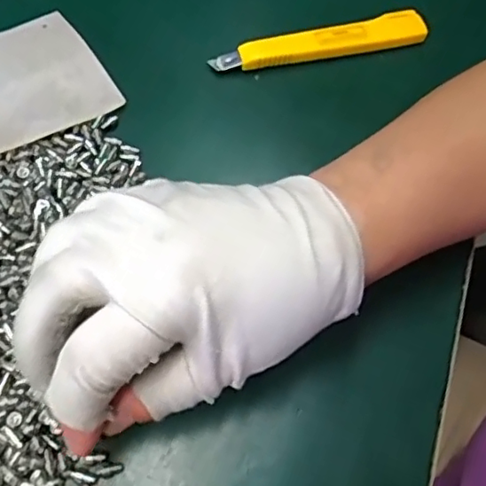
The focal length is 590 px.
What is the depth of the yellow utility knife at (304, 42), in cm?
34.6
